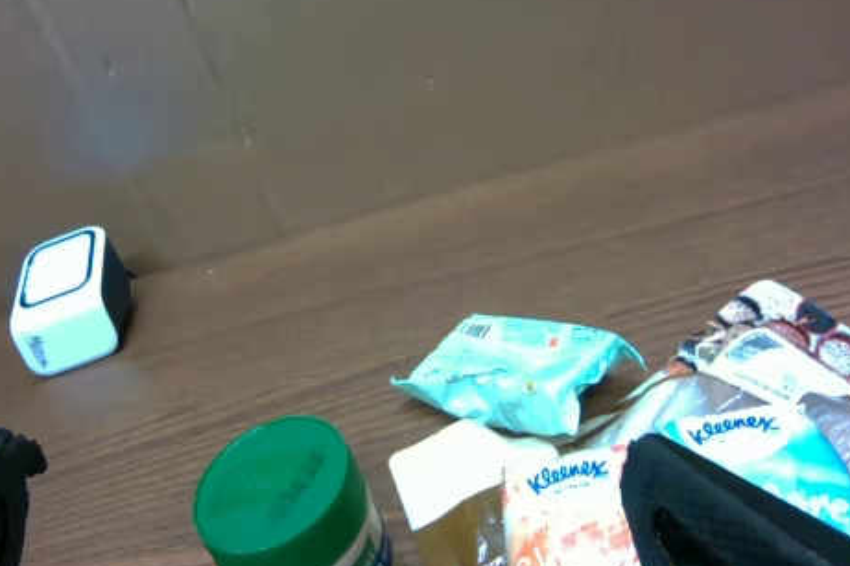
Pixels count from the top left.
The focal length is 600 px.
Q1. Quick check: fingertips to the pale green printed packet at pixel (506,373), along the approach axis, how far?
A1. 7.4 inches forward.

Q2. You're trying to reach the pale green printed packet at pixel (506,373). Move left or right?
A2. Easy: right.

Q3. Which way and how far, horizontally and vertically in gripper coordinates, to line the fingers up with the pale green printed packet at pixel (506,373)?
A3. Move 3.4 inches right and 4.9 inches down.

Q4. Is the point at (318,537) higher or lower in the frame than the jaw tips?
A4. The point at (318,537) is lower in the frame.

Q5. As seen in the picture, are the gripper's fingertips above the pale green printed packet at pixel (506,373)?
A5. No.

